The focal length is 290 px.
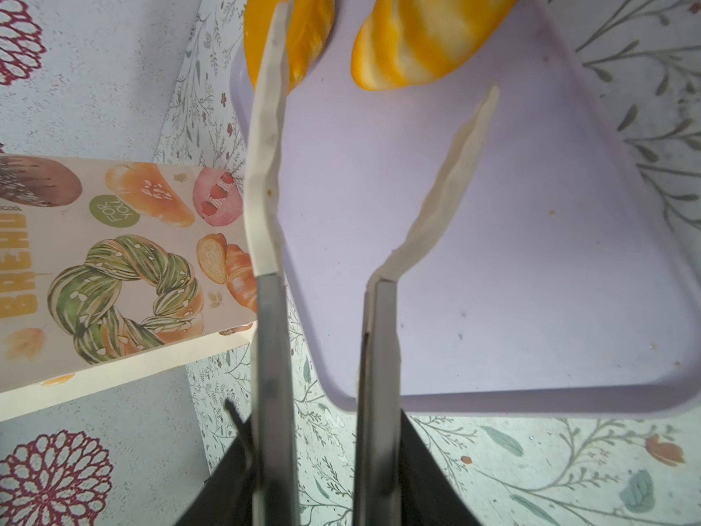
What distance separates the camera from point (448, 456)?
0.23 m

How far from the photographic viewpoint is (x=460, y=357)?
0.684 feet

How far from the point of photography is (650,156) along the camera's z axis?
0.452ft

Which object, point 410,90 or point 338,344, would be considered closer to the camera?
point 410,90

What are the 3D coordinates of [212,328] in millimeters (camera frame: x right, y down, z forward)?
(-137, 60, 282)

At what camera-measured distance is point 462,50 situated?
0.15 meters

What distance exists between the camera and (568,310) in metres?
0.16

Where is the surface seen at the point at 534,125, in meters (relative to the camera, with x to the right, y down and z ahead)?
(0.096, -0.068, 0.161)

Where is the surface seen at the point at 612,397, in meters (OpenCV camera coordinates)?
(0.128, 0.061, 0.155)

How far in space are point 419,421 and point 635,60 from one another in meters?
0.24

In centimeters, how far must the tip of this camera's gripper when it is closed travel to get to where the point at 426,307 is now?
14.1

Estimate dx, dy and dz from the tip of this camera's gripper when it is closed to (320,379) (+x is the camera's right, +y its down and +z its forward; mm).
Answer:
(-24, 64, 209)

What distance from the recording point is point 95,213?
0.25 meters

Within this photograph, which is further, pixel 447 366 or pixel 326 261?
pixel 326 261

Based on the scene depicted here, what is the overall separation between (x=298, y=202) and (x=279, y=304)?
0.23m

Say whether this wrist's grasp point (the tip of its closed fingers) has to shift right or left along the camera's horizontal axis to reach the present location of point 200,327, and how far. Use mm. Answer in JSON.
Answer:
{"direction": "left", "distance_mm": 137}

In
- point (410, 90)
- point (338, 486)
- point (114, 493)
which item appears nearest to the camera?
point (410, 90)

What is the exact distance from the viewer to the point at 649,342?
14.6 cm

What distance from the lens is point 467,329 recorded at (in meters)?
0.20

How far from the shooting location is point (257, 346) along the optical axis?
2.99 inches

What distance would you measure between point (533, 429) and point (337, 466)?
22.0 cm

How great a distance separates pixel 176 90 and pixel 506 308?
597mm

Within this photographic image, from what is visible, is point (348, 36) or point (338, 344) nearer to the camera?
point (348, 36)

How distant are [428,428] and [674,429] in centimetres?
13.6

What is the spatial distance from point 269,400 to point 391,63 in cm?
17.4

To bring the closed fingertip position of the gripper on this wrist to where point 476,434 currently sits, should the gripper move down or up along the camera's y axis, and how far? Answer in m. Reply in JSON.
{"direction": "down", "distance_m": 0.062}

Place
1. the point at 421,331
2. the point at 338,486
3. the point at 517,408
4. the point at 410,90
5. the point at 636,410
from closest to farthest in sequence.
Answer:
the point at 636,410 < the point at 517,408 < the point at 410,90 < the point at 421,331 < the point at 338,486
